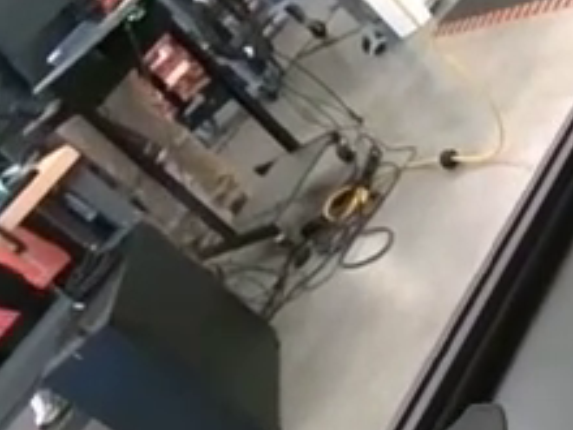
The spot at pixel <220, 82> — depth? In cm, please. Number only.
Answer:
361
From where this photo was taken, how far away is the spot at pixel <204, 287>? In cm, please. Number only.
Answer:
267
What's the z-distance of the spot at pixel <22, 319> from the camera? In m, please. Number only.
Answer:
2.98
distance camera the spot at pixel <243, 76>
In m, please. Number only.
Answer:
3.68
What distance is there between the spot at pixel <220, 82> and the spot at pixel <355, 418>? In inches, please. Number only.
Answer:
73
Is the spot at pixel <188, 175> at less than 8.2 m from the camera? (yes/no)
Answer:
Yes
